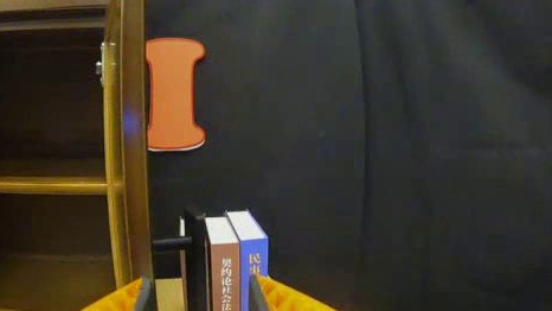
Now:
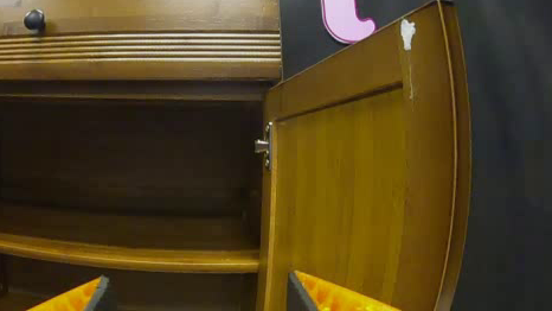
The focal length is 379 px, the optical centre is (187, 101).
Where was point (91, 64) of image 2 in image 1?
out of view
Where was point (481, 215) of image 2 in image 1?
[384, 162]
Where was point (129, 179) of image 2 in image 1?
[22, 127]
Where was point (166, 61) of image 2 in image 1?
out of view
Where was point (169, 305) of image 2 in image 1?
[72, 253]
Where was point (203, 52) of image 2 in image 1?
out of view
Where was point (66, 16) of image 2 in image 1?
out of view
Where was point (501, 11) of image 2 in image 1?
out of view
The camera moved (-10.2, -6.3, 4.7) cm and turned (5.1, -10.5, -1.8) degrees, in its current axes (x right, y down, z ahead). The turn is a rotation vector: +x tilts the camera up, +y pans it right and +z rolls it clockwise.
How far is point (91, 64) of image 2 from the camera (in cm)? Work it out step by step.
In image 1: out of view, so can't triangulate
Depth by eye: about 41.8 cm
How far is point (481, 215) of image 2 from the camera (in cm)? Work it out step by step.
In image 1: (384, 162)
Lens distortion: too large to triangulate
Depth by eye: about 77.3 cm
